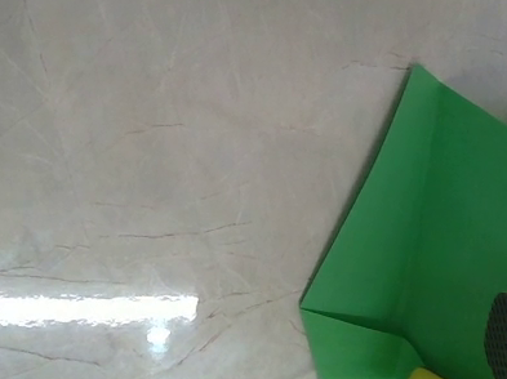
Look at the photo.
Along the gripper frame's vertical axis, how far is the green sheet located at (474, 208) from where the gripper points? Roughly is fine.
The gripper should go 0.04m down.

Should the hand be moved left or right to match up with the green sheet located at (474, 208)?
The answer is right.

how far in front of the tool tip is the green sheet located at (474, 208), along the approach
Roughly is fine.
About 0.09m along the axis.

